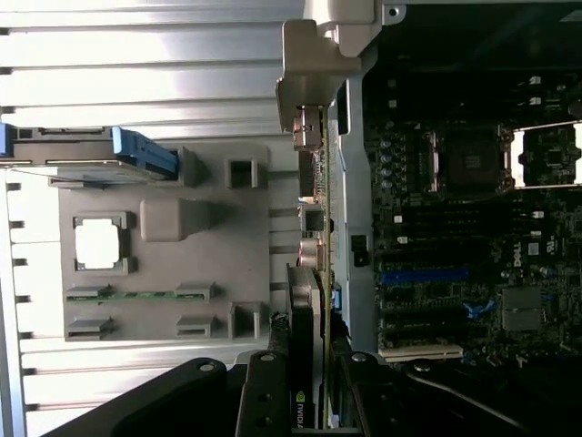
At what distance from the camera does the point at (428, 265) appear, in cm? 38 cm.
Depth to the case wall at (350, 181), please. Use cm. 22 cm.
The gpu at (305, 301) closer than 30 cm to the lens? Yep.
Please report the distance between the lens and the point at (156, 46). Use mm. 376 mm.
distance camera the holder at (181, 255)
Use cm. 38 cm.
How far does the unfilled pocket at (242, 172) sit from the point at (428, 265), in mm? 216 mm.
